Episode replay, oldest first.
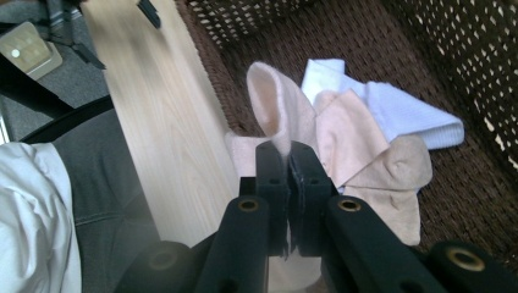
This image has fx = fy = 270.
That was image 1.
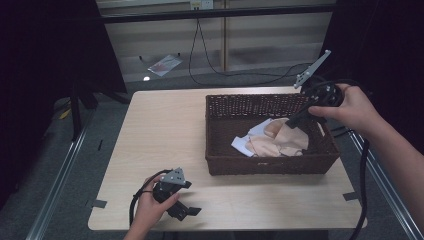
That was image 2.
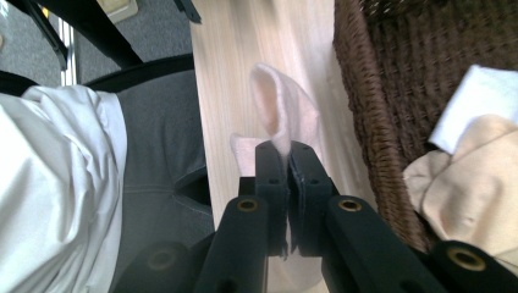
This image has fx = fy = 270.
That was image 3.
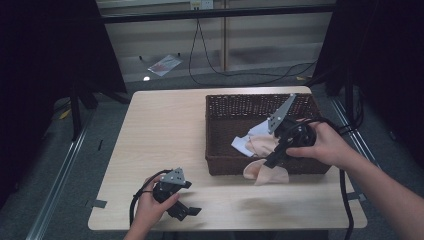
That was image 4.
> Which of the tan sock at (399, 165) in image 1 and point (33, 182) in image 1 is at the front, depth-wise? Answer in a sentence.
It's the tan sock at (399, 165) in image 1.
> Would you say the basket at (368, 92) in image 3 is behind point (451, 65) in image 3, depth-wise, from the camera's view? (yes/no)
no
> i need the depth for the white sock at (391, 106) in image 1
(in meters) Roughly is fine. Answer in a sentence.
That's 0.31m.
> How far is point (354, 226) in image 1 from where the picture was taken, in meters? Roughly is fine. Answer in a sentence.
It's about 0.06m away.
